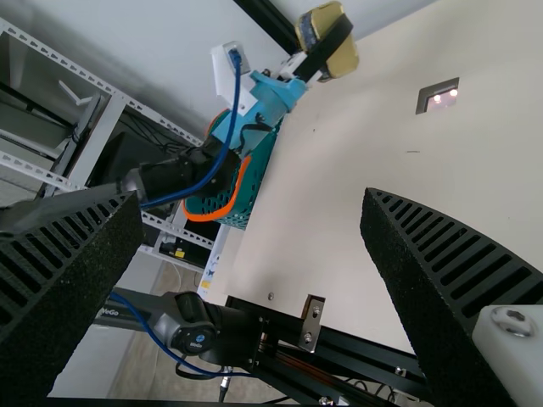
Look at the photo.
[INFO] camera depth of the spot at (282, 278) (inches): 23.9
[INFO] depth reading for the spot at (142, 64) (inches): 47.0
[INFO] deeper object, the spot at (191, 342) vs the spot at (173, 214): spot at (173, 214)
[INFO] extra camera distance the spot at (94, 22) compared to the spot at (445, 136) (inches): 22.5
